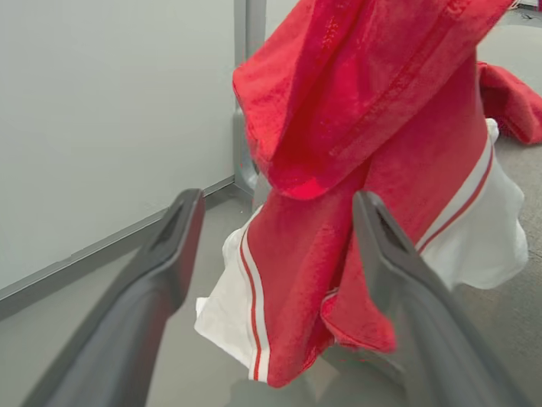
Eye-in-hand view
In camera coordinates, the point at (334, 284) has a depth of 26.3 centimeters.
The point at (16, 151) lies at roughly 50.2 centimeters from the camera.
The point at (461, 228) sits 22.8 centimeters from the camera.
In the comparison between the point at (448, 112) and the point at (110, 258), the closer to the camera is the point at (448, 112).
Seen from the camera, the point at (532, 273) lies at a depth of 33.7 centimeters.
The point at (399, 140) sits 19.2 centimeters from the camera.
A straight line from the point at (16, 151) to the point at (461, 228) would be 55.0 centimeters long.
